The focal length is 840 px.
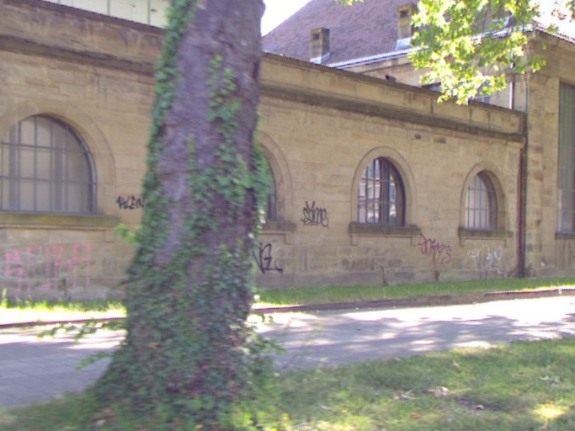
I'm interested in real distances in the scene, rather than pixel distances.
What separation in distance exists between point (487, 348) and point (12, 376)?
6098mm

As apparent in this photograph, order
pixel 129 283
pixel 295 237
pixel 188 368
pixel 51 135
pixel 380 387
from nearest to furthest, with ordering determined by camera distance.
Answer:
1. pixel 188 368
2. pixel 129 283
3. pixel 380 387
4. pixel 51 135
5. pixel 295 237

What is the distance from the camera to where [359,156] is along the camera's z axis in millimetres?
22127

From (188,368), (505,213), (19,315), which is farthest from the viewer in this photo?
(505,213)

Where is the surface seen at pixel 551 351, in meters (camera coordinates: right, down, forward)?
(3.43, 1.71, 11.07)

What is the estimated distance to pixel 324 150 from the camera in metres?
21.2

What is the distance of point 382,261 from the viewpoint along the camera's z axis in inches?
896

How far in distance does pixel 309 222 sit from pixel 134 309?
14978 mm

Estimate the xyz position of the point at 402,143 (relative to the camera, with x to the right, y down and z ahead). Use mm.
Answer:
(3184, -1893, 23504)

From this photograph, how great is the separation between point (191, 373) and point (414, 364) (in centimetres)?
442

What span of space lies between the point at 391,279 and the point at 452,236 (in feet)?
10.3

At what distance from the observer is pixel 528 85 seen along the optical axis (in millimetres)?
28354

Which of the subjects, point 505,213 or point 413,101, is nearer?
point 413,101

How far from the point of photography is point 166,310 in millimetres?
5766

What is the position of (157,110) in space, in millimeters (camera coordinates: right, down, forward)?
(-916, -706, 5880)

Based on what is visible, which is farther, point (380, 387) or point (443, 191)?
point (443, 191)

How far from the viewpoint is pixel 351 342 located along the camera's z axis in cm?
1120

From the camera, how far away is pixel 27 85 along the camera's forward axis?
1526 cm

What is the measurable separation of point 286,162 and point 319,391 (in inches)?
499

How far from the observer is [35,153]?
15764mm

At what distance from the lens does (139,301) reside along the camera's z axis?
19.2ft

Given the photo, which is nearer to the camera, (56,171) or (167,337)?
(167,337)

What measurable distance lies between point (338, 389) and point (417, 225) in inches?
641
